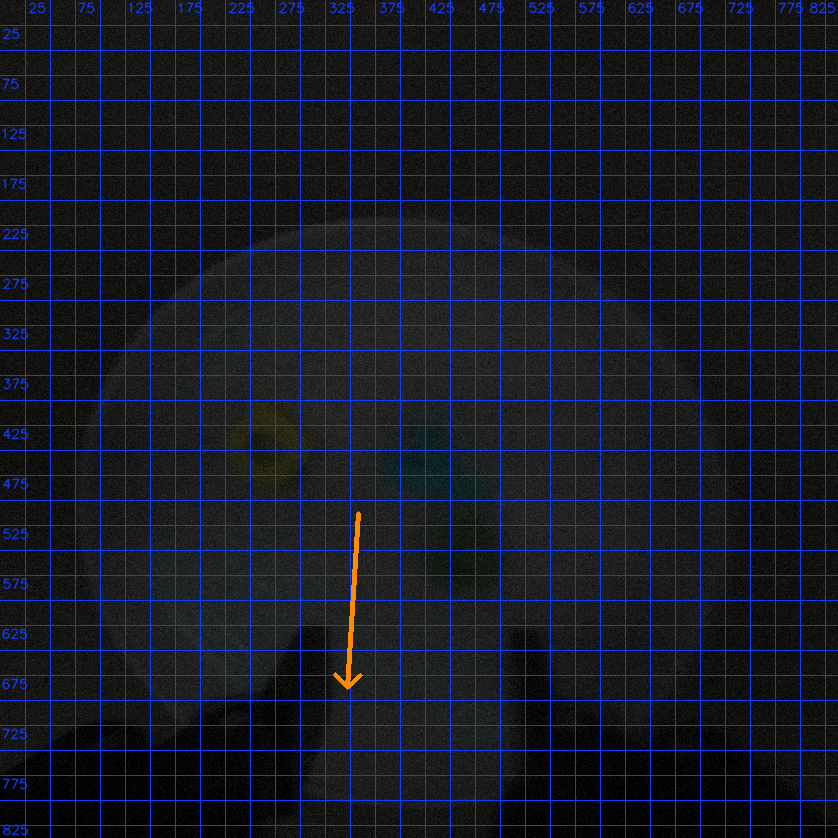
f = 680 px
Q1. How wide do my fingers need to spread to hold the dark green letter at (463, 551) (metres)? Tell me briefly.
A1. Probably around 0.025 m.

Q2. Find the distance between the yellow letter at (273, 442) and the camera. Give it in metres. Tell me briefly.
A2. Somewhere near 0.220 m.

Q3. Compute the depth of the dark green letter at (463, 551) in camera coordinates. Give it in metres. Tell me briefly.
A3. Approximately 0.229 m.

